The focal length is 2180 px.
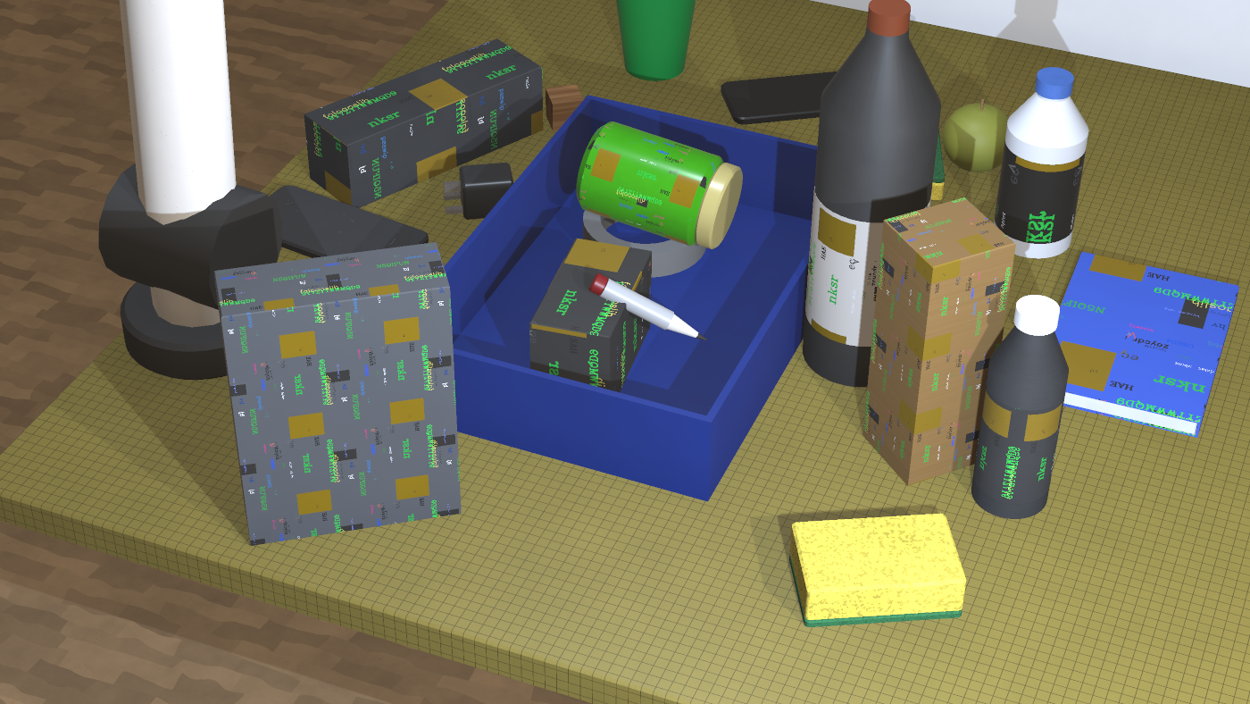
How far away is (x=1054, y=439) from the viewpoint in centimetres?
155.2

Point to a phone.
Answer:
(775, 97)

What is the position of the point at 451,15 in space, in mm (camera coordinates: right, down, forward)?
(-173, -335, 2171)

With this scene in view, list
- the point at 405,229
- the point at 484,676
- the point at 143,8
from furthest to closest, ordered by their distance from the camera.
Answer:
the point at 484,676 > the point at 405,229 > the point at 143,8

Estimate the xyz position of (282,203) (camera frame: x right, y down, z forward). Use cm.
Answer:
(-29.7, -12.9, 188.8)

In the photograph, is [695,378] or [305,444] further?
[695,378]

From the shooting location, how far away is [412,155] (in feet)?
6.260

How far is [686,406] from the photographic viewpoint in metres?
1.678

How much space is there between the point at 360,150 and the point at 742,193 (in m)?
0.332

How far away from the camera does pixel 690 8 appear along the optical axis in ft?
6.680

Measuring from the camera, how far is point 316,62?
391.1 cm

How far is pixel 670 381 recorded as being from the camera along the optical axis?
170.3cm

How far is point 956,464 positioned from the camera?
1.621 m

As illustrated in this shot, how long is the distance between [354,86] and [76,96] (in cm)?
48.3

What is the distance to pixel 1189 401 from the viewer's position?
65.76 inches

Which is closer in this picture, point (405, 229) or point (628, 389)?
point (628, 389)

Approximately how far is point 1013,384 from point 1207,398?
0.788ft

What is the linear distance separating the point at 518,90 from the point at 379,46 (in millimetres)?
2060
